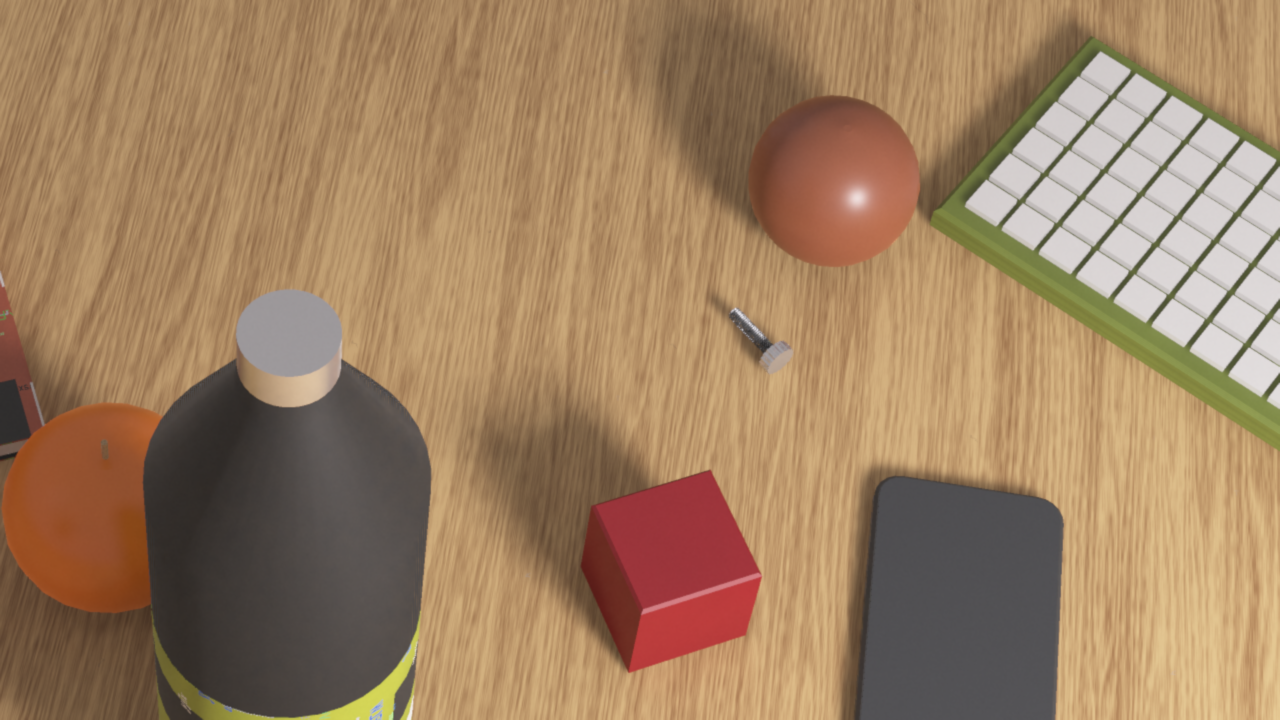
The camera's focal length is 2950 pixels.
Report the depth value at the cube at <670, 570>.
around 1110 mm
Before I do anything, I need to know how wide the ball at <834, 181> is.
around 70 mm
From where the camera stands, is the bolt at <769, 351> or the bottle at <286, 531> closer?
the bottle
